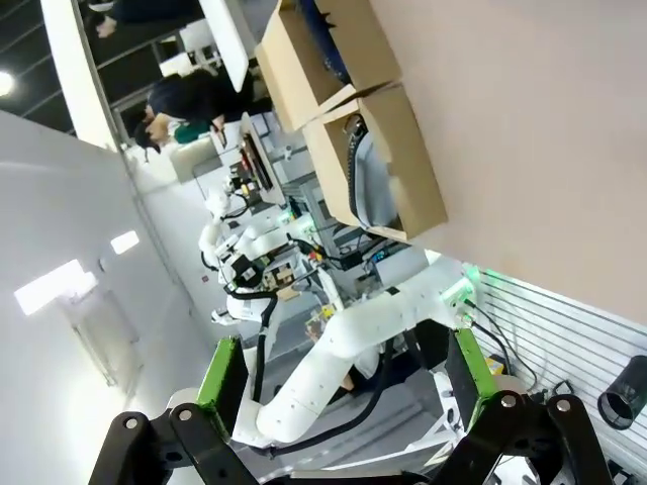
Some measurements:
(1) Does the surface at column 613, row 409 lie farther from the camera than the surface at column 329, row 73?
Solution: No.
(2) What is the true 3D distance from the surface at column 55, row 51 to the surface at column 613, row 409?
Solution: It's about 693.3 centimetres.
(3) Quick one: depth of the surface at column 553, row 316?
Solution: The camera is 63.0 centimetres from the surface at column 553, row 316.
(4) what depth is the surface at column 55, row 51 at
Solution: I'd estimate 411.1 centimetres.
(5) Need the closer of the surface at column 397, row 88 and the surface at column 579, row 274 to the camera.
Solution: The surface at column 579, row 274, I think.
